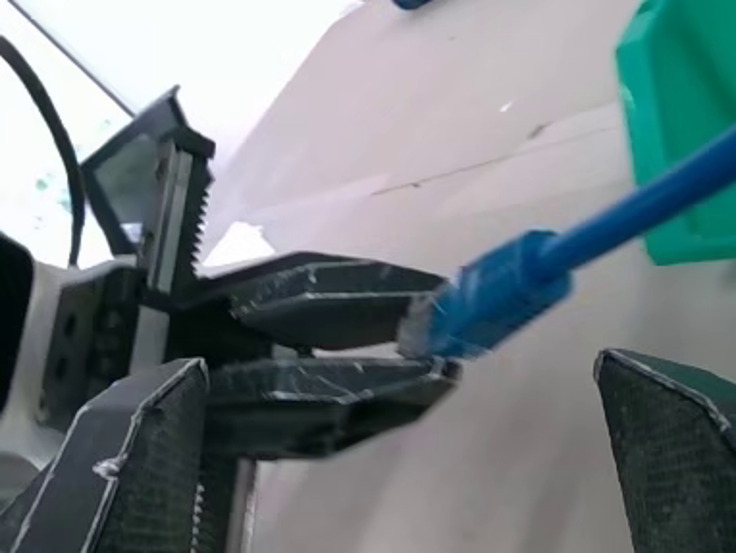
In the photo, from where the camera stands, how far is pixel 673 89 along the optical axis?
0.717ft

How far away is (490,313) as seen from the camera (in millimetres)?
109

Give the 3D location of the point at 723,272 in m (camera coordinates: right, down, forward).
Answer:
(0.109, -0.001, 0.238)

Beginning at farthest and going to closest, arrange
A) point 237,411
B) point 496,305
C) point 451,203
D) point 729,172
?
point 451,203
point 237,411
point 496,305
point 729,172

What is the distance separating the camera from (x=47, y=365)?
17.9 centimetres

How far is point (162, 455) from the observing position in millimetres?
79

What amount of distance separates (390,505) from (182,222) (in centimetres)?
13.8

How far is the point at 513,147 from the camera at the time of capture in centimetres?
38.8

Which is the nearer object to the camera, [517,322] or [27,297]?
[517,322]

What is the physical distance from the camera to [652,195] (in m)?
0.089

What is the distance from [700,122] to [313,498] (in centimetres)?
19.3

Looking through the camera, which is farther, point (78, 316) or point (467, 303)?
point (78, 316)

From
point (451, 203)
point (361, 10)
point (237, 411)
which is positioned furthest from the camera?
point (361, 10)

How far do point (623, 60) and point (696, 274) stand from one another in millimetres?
73

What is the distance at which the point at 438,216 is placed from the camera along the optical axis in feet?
1.287

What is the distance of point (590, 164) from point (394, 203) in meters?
0.139

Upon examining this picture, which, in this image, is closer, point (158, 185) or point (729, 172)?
point (729, 172)

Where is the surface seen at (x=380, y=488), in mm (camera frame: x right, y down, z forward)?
(4, 78, 278)

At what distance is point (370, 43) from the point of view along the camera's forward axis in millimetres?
718

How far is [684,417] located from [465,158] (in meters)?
0.346

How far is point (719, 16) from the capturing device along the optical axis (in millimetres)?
233

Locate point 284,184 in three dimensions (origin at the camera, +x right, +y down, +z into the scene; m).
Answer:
(-0.068, -0.074, 0.614)

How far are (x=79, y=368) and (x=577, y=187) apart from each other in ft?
0.732
